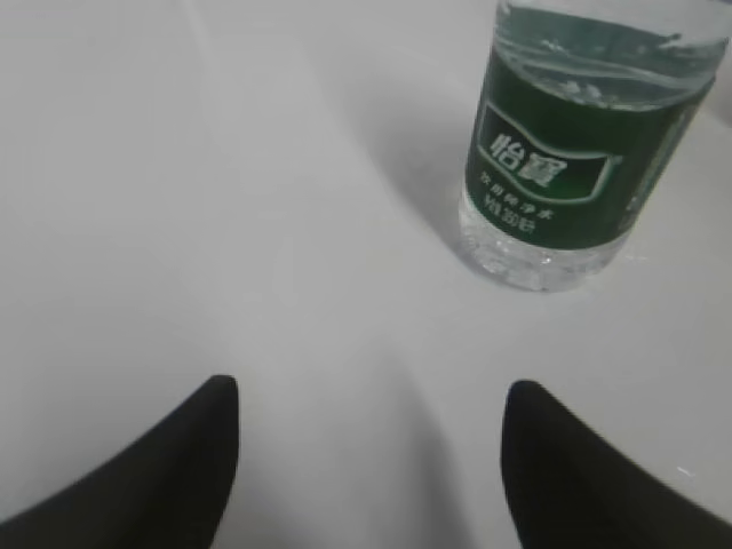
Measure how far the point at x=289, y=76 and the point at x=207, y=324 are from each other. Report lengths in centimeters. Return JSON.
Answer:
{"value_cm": 15.7}
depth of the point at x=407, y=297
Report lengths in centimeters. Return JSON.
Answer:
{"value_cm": 19.6}
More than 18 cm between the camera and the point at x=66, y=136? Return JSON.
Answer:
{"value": true}
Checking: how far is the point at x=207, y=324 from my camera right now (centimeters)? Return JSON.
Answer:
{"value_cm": 18.7}
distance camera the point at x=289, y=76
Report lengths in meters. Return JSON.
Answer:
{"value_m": 0.293}
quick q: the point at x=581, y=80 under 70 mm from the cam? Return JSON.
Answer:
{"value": false}
